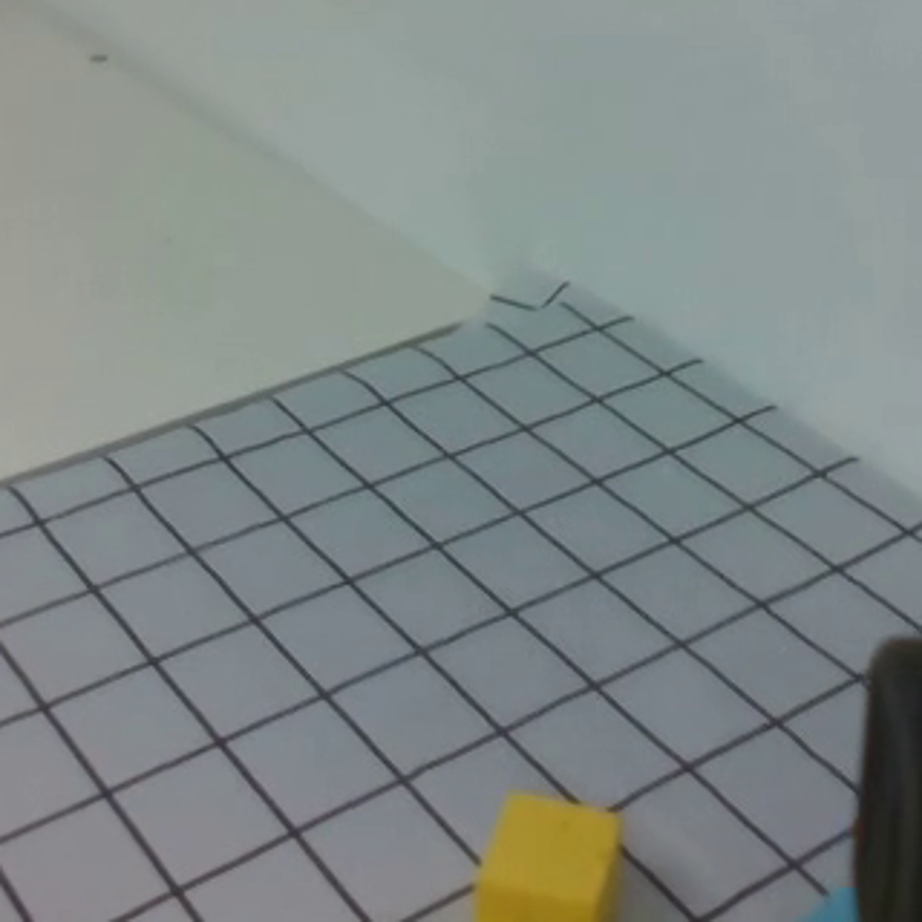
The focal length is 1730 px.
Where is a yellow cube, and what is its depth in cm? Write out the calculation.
Position in the image: (551, 862)
Edge pixels: (486, 856), (614, 890)
Apparent span = sqrt((614 - 486)^2 + (890 - 856)^2) = 132 px
True span: about 3.4 cm
Distance = focal length * true span / apparent span = 1730 * 3.4 / 132 = 44.6 cm
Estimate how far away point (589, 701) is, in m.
0.56
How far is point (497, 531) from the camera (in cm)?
63.4
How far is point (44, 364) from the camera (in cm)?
73.3
